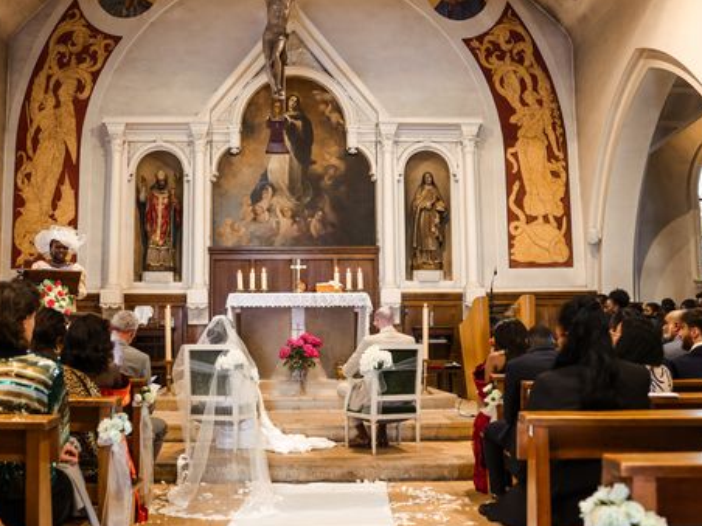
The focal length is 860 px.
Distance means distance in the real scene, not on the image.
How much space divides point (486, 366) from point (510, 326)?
0.53 m

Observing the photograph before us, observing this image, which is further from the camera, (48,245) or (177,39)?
(177,39)

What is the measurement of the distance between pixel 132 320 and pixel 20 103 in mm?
7571

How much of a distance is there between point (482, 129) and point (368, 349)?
6357mm

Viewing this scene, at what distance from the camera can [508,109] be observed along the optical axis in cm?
1291

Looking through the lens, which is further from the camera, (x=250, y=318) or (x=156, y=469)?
(x=250, y=318)

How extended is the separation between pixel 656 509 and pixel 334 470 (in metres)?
5.07

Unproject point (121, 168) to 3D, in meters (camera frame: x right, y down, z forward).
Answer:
(-3.33, -1.38, 12.22)

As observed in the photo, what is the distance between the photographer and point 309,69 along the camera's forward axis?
1272 cm

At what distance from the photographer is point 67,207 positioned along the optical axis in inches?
479

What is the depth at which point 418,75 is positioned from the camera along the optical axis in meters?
12.9

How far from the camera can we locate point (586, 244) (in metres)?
12.6

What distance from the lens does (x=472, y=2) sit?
1298 cm

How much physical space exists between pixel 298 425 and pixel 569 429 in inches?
214

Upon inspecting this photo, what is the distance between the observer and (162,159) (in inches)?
500

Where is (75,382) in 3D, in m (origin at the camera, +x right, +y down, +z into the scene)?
(-1.33, 0.58, 4.07)

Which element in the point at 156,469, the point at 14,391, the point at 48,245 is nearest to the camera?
the point at 14,391

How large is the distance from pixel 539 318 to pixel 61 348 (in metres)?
9.01

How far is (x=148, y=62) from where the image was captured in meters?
12.6

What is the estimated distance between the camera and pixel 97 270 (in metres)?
12.1

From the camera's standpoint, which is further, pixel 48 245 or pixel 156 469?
pixel 48 245

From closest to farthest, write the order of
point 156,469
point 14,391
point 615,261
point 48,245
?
point 14,391, point 156,469, point 48,245, point 615,261

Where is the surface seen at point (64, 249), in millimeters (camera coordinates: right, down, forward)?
(-2919, -142, 8558)
